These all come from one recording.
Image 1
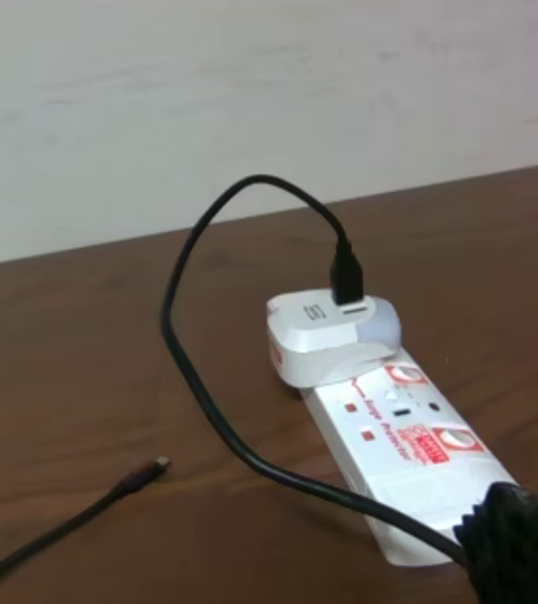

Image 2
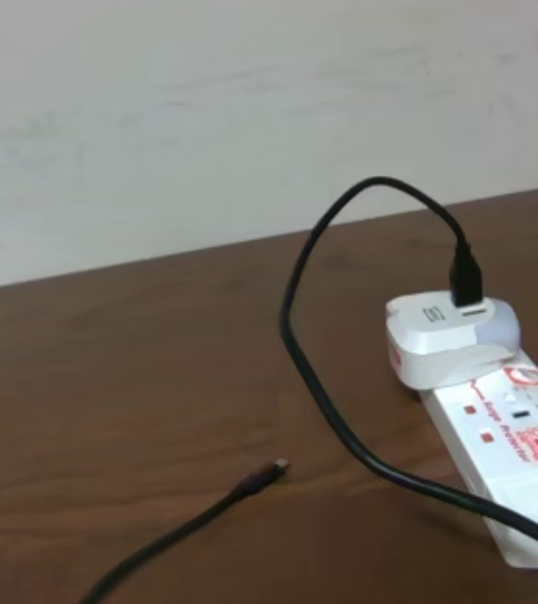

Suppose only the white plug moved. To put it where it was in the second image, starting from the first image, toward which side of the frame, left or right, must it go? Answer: Right
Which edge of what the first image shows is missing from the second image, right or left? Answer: Right
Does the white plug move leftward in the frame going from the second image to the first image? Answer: Yes
